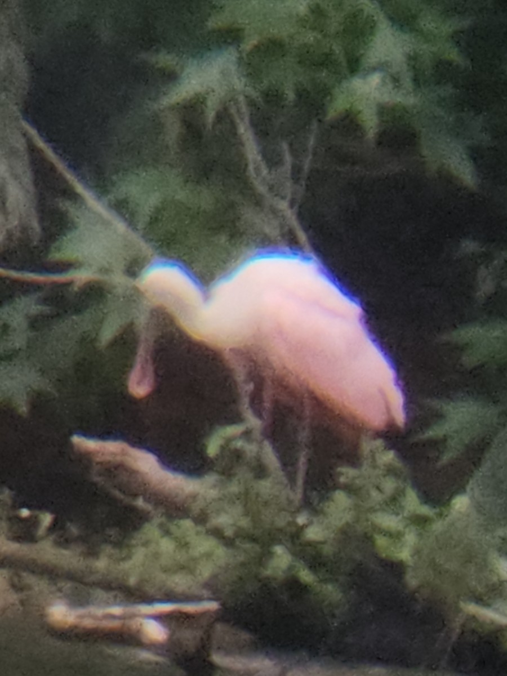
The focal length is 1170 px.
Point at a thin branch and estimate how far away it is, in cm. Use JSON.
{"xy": [263, 176], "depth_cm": 182.5}
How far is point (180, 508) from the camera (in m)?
1.96
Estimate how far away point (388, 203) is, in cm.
180.3
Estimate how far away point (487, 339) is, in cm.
184.0
